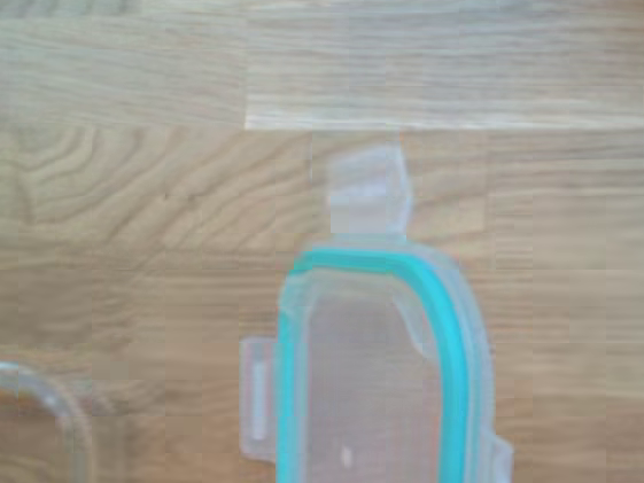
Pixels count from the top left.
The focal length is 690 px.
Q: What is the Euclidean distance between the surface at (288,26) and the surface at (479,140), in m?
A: 0.091 metres.
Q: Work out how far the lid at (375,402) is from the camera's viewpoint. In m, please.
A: 0.271 metres.
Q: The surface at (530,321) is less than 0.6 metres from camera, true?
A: Yes.
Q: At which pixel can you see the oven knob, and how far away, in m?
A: Oven knob not visible.
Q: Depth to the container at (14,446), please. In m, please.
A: 0.313 metres.
